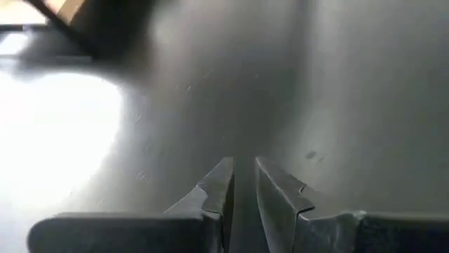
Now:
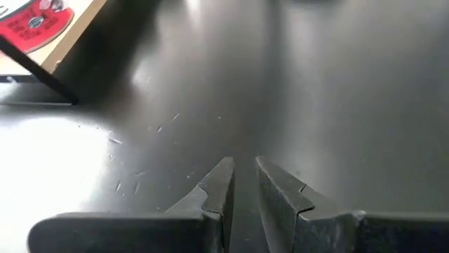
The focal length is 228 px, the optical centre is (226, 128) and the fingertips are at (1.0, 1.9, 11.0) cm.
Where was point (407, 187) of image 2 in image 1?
out of view
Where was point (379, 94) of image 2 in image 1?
out of view
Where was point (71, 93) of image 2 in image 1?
[90, 47]
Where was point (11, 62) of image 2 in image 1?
[27, 7]
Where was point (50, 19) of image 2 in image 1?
out of view
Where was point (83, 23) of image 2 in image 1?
out of view
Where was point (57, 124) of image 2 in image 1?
[74, 83]
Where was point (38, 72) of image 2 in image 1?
[56, 21]
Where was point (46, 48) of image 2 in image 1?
out of view
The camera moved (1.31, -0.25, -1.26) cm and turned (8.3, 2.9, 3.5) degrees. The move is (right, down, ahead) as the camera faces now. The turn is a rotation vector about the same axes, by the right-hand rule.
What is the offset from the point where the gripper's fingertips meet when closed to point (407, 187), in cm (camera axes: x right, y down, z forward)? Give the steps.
In image 1: out of view, so can't triangulate
Depth by eye ≈ 12.2 cm
Right of the camera ≈ 9.9 cm
Down from the camera ≈ 3.2 cm
From the fingertips = (right, down, depth) - fingertips = (9.9, 3.2, 12.2) - (1.0, 1.9, 11.0) = (8.9, 1.3, 1.2) cm
Would the fingertips close on that exact spot? no
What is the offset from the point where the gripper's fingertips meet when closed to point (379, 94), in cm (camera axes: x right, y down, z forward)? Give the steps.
In image 1: out of view, so can't triangulate
Depth by eye ≈ 15.5 cm
Right of the camera ≈ 10.6 cm
Down from the camera ≈ -2.3 cm
From the fingertips = (right, down, depth) - fingertips = (10.6, -2.3, 15.5) - (1.0, 1.9, 11.0) = (9.6, -4.2, 4.5) cm
Would the fingertips close on that exact spot? no
